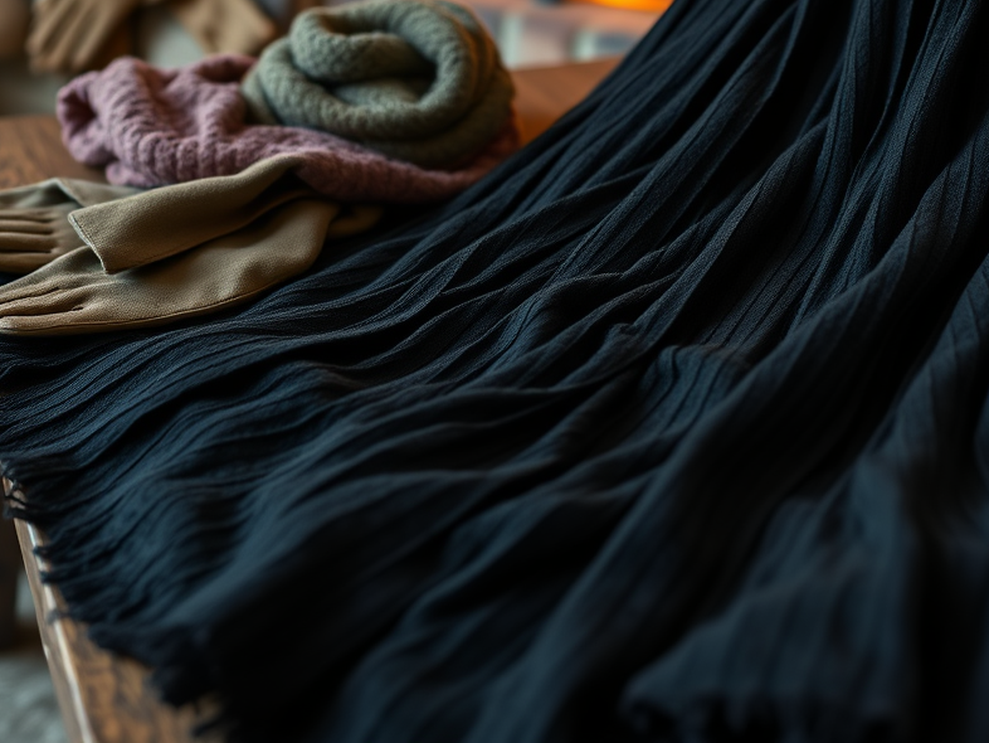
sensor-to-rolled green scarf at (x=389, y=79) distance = 1.5 metres
